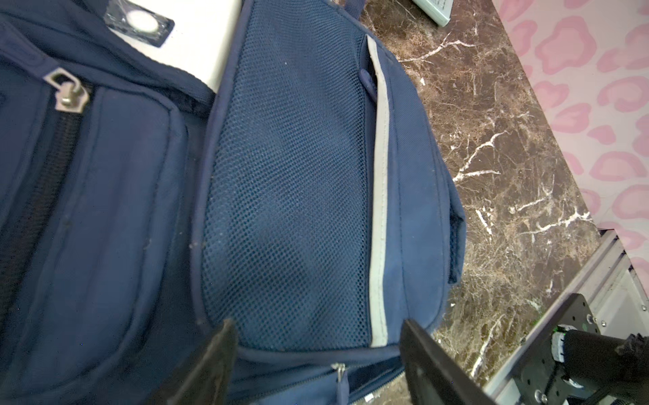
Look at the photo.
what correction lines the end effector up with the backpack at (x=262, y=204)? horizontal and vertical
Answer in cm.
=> left 2.6cm and up 3.8cm
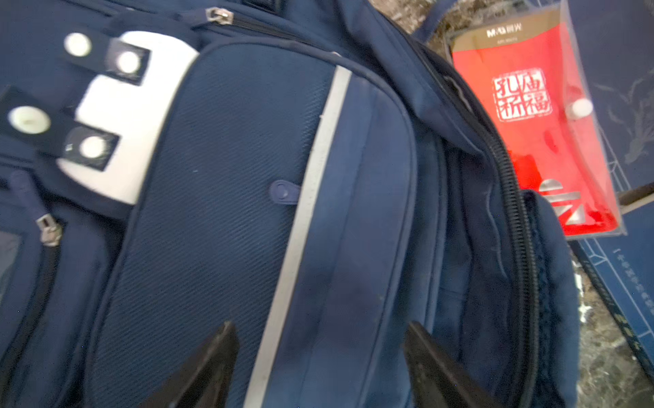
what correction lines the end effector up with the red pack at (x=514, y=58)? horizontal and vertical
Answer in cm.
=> right 15.4cm and up 10.2cm
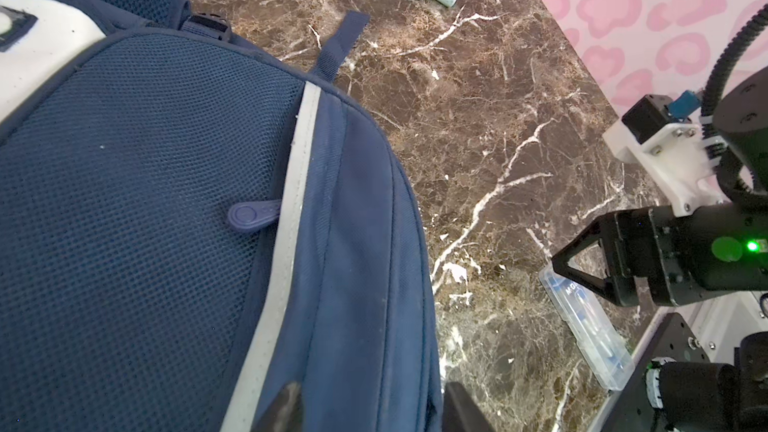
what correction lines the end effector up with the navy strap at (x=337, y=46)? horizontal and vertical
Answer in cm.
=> left 3.4cm and up 6.7cm
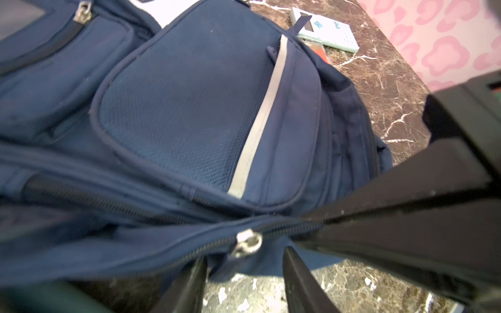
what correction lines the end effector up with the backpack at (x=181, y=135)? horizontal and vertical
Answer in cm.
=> left 4.0cm and up 4.9cm
